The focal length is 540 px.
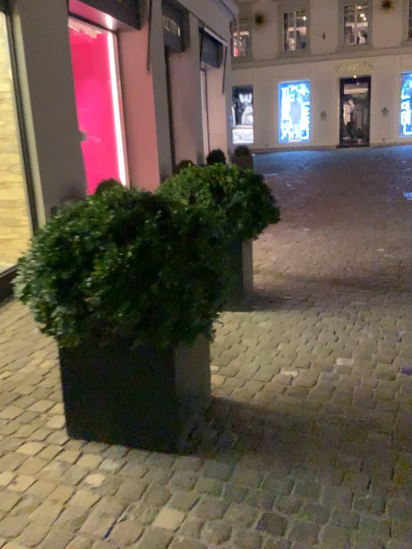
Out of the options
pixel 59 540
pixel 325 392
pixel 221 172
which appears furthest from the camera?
pixel 221 172

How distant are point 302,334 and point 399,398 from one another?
0.87m

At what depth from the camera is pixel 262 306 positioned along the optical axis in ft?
12.5

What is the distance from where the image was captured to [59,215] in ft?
7.05

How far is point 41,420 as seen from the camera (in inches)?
94.5

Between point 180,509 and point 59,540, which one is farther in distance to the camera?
point 180,509

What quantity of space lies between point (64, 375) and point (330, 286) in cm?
253

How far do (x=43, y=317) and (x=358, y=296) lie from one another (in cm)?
261

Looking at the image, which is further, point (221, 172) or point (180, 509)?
point (221, 172)

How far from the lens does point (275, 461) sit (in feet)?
6.89

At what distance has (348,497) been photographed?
6.20 ft

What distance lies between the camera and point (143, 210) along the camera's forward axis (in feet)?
6.79

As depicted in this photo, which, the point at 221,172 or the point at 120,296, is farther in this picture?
the point at 221,172

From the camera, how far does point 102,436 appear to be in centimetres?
218

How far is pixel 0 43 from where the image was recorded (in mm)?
4366

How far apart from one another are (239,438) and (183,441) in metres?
0.23

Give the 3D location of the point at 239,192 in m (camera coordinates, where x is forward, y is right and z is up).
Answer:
(3.53, 0.22, 0.53)

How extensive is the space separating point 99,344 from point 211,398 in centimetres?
73

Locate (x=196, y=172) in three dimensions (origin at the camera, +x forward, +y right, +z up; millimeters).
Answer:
(3601, -65, 680)

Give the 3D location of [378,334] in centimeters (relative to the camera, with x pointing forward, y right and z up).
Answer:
(326, 103, -36)

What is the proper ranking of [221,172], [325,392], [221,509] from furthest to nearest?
[221,172] → [325,392] → [221,509]

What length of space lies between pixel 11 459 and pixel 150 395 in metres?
0.62

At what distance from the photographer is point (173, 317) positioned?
1.90 meters
